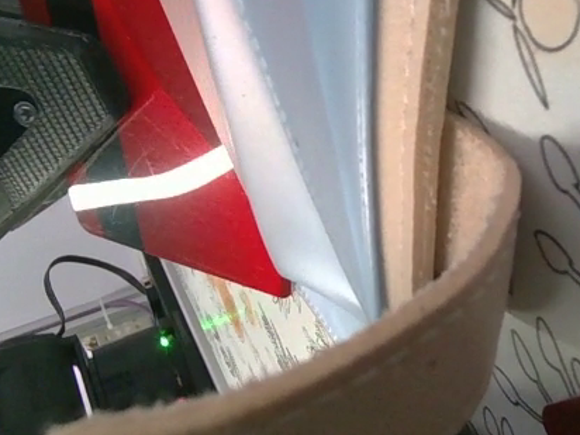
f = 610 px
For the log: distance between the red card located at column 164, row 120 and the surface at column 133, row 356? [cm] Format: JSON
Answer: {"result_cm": 36.6}
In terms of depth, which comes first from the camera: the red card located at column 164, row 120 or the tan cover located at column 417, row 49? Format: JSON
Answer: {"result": "tan cover"}
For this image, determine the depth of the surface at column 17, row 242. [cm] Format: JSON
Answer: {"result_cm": 72.7}
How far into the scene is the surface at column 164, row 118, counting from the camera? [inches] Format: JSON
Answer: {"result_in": 4.4}
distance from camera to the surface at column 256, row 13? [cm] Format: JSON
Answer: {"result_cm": 7.4}
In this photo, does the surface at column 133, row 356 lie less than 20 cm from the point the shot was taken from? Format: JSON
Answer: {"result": false}
